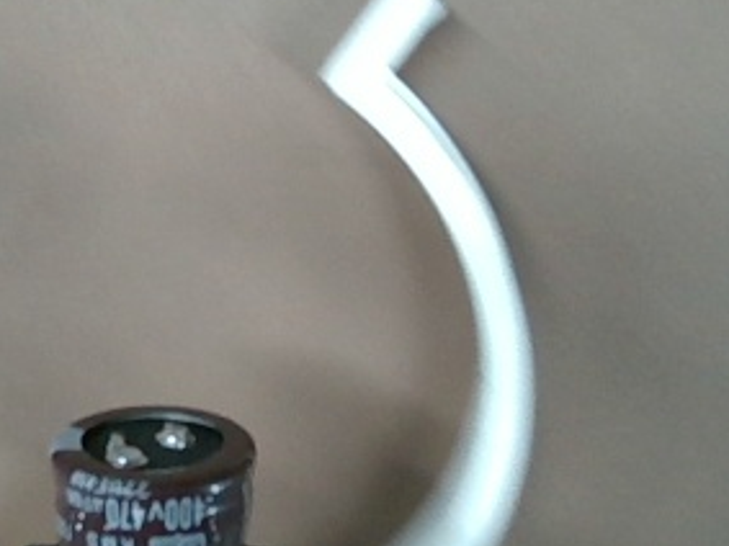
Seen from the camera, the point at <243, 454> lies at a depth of 14.2 centimeters.
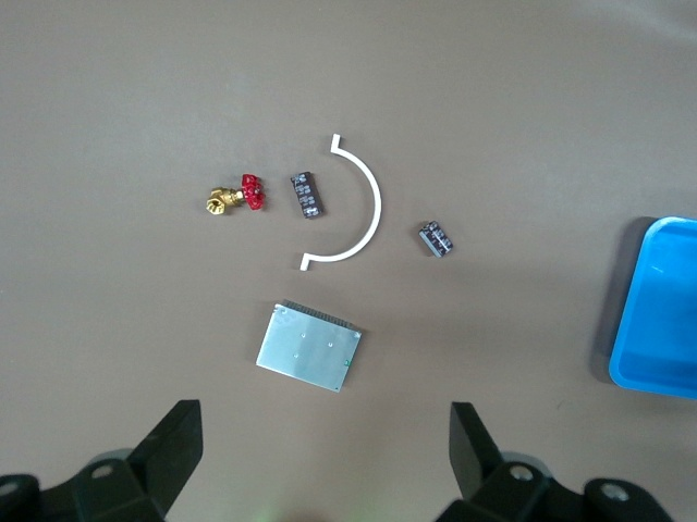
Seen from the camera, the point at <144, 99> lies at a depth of 59.3 centimeters.
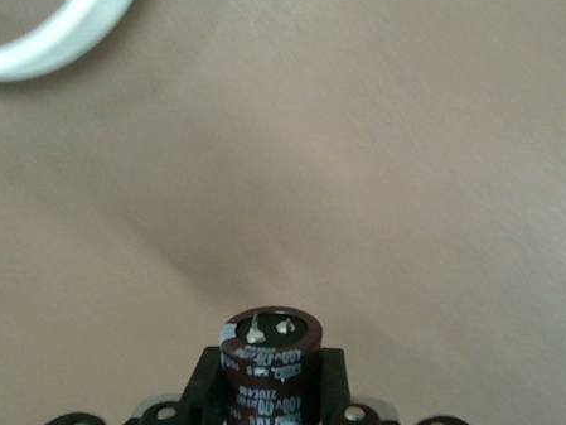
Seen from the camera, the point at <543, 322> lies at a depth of 20.8 centimeters.
